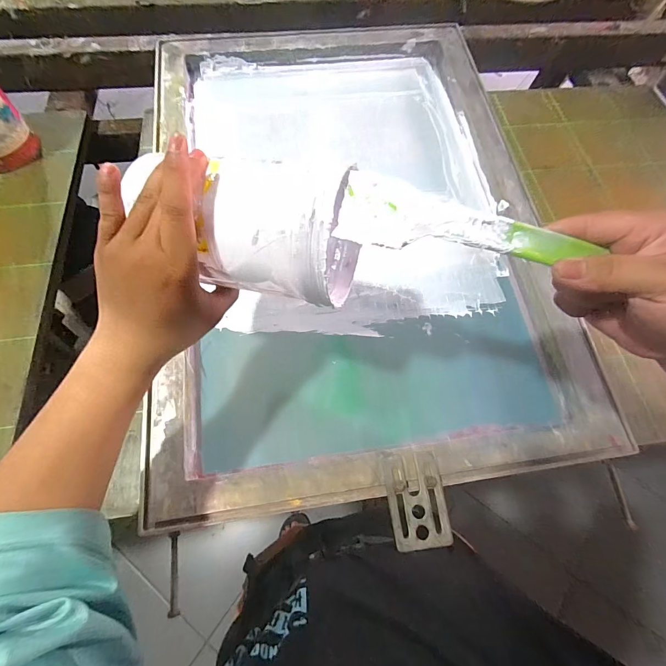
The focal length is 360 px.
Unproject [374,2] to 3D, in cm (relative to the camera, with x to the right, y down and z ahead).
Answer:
(8.1, -64.2, 69.5)

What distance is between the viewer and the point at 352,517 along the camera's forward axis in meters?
0.53

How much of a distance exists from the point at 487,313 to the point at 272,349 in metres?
0.26

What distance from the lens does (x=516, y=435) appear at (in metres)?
0.36

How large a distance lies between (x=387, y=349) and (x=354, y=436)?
4.02 inches

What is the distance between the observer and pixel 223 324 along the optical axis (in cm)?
41.3

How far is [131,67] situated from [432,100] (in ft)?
1.65

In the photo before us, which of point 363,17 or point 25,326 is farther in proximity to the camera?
point 363,17

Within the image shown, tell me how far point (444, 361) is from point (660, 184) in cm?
46.3

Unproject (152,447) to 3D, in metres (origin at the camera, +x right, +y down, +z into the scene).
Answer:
(-0.174, 0.110, 0.344)

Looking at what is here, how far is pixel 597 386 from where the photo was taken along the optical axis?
1.241ft

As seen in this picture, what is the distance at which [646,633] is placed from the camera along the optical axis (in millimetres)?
1002

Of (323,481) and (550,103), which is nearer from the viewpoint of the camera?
(323,481)

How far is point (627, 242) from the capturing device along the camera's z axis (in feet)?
0.67

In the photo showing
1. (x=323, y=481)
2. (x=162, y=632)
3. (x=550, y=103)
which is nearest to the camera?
(x=323, y=481)

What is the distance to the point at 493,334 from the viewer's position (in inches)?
16.79

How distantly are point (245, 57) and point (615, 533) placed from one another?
60.04 inches

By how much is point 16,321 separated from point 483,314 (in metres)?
0.55

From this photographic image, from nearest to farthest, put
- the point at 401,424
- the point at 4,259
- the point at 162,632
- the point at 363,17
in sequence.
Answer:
the point at 401,424 → the point at 4,259 → the point at 363,17 → the point at 162,632

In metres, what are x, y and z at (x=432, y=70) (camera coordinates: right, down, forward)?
(0.161, -0.427, 0.582)

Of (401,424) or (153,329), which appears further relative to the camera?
(401,424)

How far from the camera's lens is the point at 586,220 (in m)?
0.21

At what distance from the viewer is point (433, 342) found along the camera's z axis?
0.42 meters
